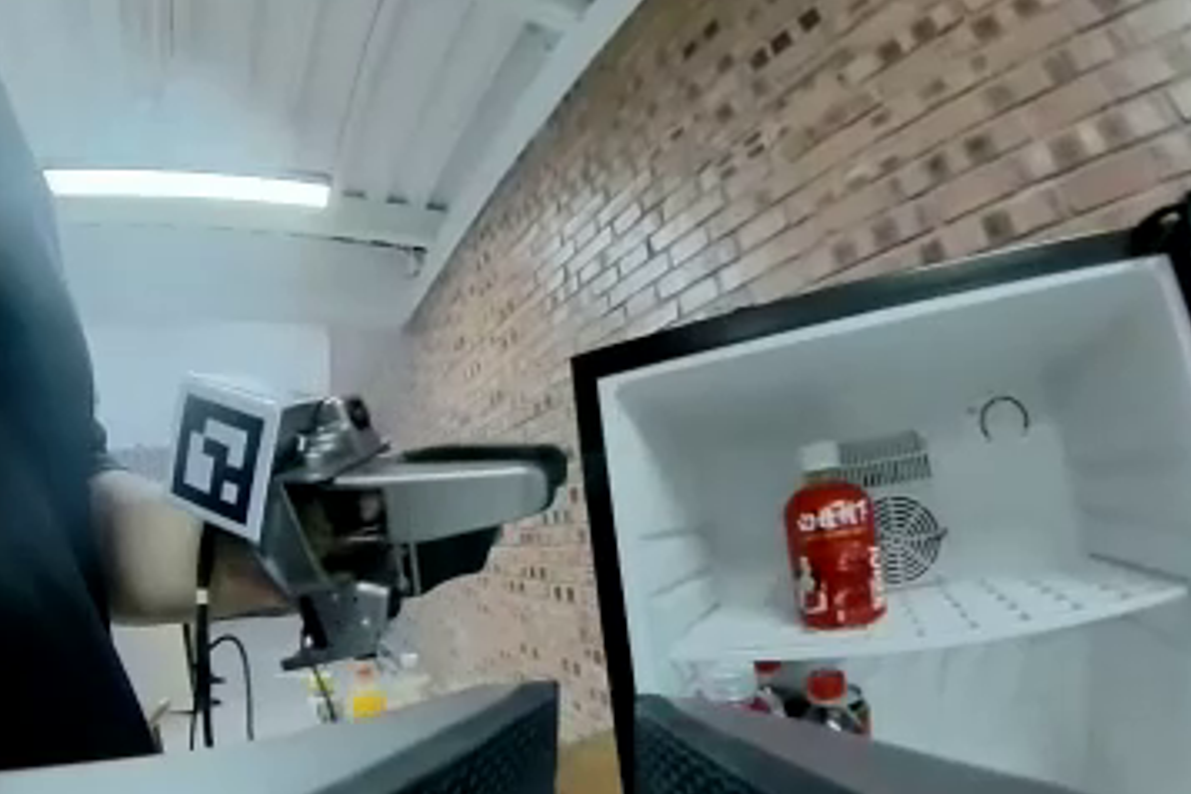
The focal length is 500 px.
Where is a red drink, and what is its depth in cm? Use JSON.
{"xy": [829, 545], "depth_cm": 35.3}
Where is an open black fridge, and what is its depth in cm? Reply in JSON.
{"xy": [959, 325], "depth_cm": 28.4}
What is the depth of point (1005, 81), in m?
0.534
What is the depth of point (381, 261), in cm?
291.1
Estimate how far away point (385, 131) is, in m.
1.994
